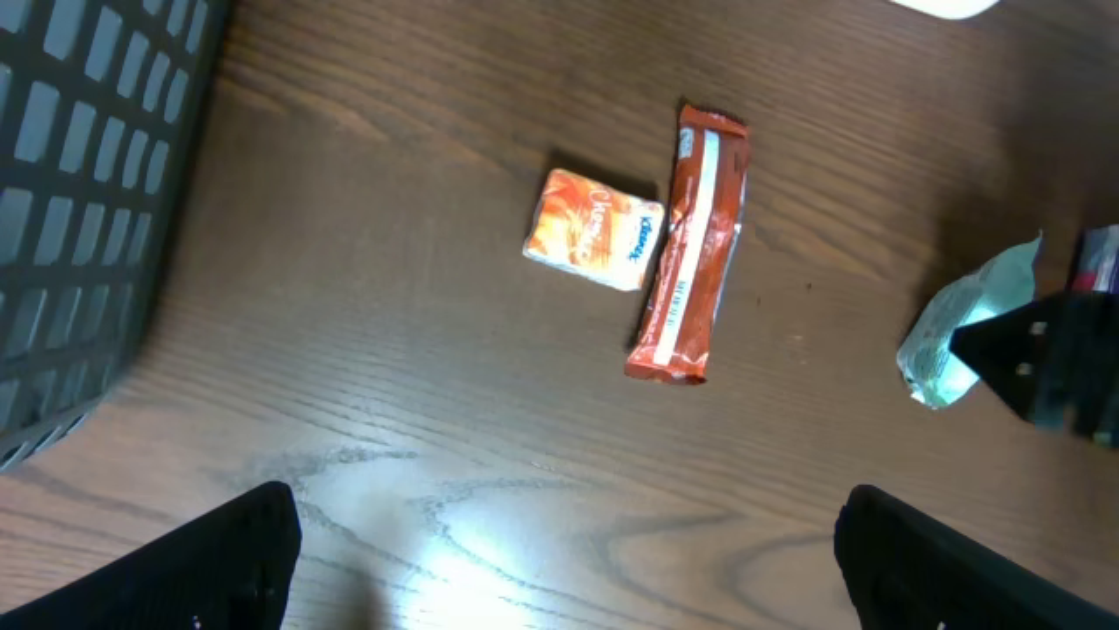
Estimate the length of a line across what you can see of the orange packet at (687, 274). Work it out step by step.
Real span ≈ 17.1 cm
Edge pixels: (664, 380), (722, 117)
Apparent span = √((722 − 664)² + (380 − 117)²) = 269 px
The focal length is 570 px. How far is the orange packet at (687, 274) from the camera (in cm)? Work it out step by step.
Depth = focal length × real span / apparent span = 570 × 17.1 / 269 = 36.2 cm
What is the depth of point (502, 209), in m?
0.355
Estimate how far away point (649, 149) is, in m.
0.366
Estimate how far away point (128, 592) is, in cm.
6.3
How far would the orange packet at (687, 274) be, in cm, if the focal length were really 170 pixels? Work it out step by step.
Depth = focal length × real span / apparent span = 170 × 17.1 / 269 = 10.8 cm
